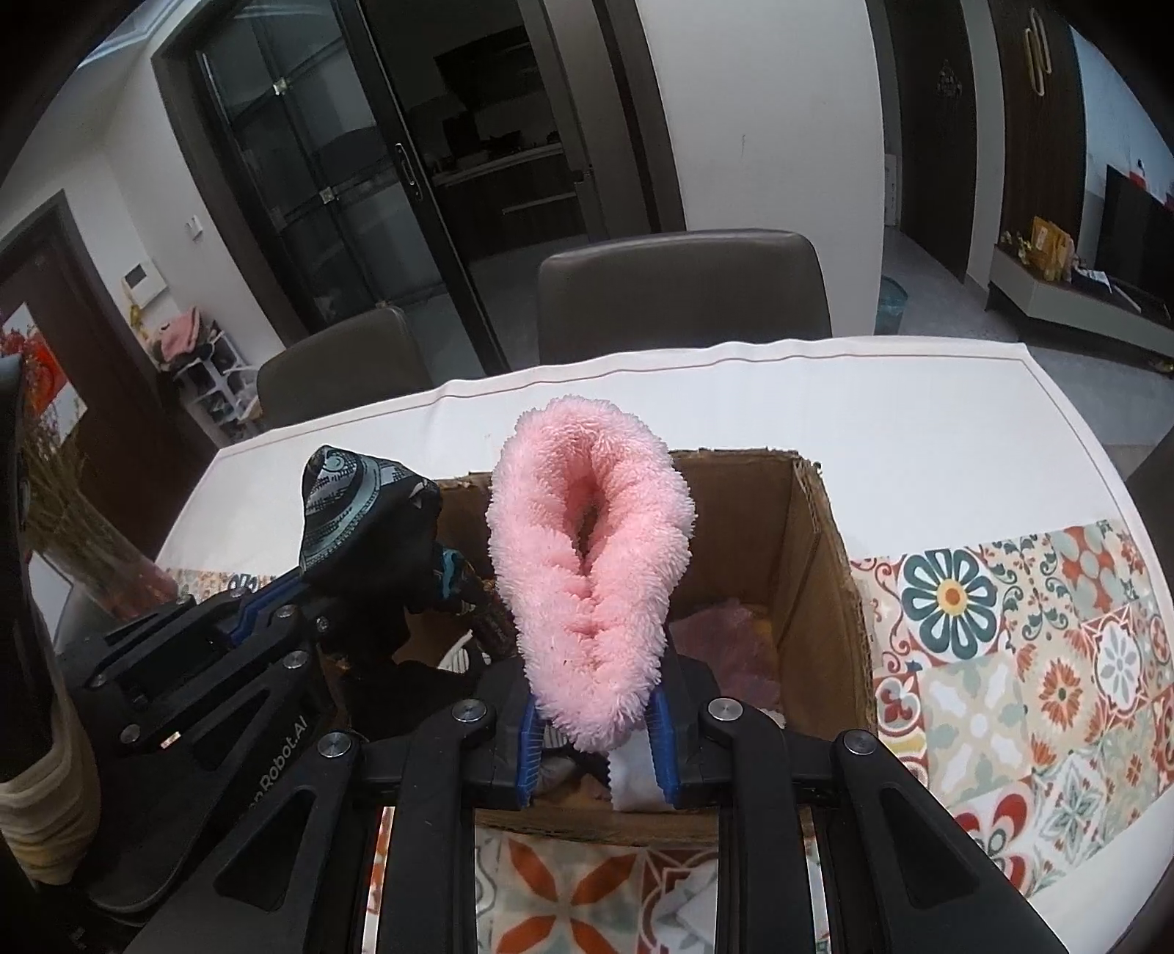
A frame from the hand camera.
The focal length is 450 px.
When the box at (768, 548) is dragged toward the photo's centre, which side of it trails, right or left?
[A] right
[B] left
A
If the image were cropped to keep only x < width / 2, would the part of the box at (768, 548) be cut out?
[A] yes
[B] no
A
